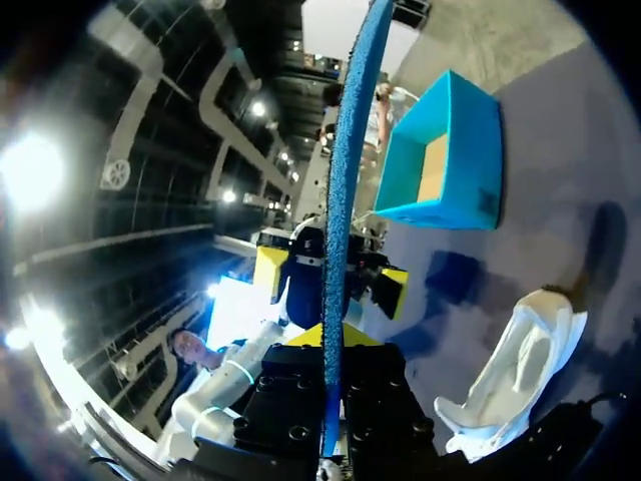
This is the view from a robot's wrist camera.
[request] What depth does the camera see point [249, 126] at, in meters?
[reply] 6.038m
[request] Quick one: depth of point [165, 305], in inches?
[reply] 176.9in
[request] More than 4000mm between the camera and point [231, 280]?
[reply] no
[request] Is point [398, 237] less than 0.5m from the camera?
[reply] no
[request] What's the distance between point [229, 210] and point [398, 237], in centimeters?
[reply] 730.0cm
